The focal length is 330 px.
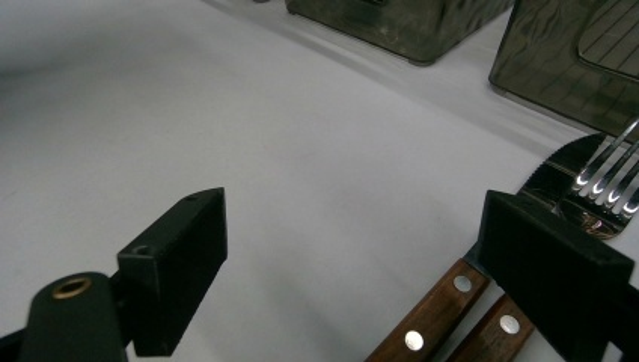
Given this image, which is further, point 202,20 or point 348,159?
point 202,20

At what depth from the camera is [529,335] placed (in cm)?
10.5

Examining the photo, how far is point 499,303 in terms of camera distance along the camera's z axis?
112 millimetres

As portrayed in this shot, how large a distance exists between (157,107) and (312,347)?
18.5cm

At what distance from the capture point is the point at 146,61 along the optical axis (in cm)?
26.4

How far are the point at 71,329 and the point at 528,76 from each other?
207 millimetres

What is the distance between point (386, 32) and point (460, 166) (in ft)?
0.371

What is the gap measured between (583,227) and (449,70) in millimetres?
122

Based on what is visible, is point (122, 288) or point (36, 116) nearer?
point (122, 288)

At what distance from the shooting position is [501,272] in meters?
0.086

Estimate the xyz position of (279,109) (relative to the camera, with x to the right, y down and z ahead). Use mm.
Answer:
(-25, -45, 204)

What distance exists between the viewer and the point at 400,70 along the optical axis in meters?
0.215

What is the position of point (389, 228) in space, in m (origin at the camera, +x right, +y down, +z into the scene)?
(0.031, 0.021, 0.143)

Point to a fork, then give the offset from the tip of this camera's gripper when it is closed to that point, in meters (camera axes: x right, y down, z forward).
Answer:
[608,177], offset (0.118, -0.008, 0.031)

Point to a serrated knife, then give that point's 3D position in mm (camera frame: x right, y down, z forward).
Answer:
[562,169], at (111, -5, 148)

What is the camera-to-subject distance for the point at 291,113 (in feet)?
0.656

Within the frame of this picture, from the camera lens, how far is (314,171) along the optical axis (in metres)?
0.169

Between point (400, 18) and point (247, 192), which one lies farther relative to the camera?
point (400, 18)

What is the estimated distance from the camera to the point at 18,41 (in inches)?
12.34
